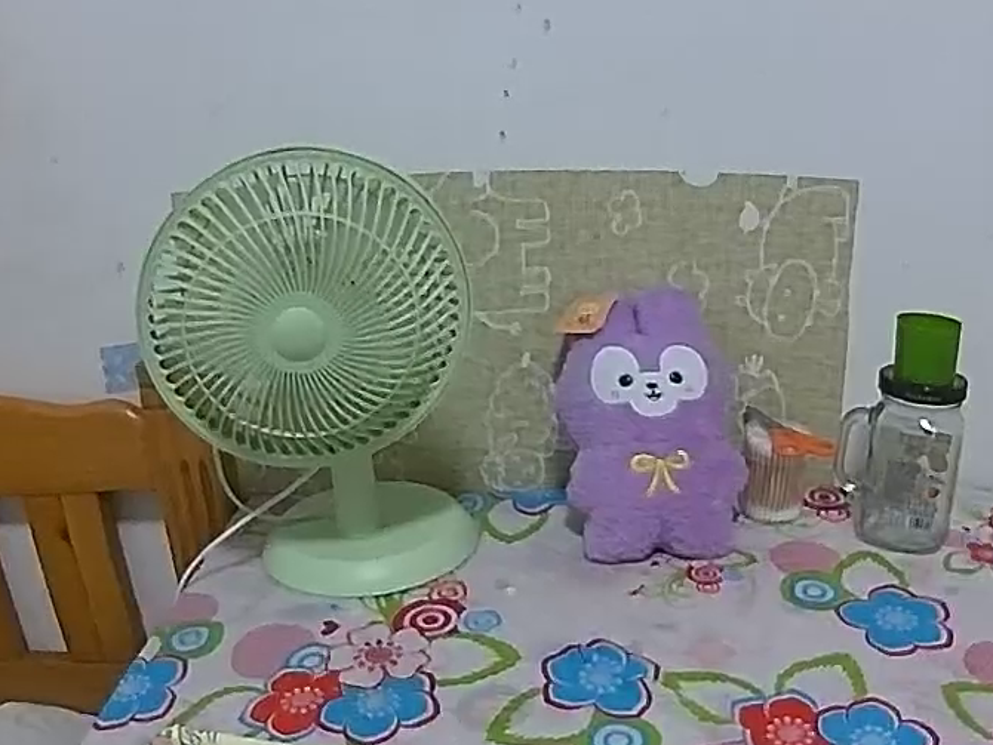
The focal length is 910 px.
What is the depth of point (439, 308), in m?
0.580
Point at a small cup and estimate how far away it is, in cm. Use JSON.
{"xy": [771, 467], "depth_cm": 75.5}
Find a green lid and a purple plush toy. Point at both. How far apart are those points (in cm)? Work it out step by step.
Green lid: pixel (927, 351), depth ≈ 66.8 cm
Purple plush toy: pixel (651, 431), depth ≈ 70.3 cm
Difference in the image plane ≈ 22.3 cm
Depth difference = 70.3 − 66.8 = 3.5 cm
Total distance = √(difference in the image plane² + depth difference²) = √(22.3² + 3.5²) = 22.6 cm
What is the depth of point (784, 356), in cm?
80.7
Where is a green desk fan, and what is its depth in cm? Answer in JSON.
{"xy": [326, 387], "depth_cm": 56.7}
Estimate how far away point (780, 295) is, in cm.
78.5
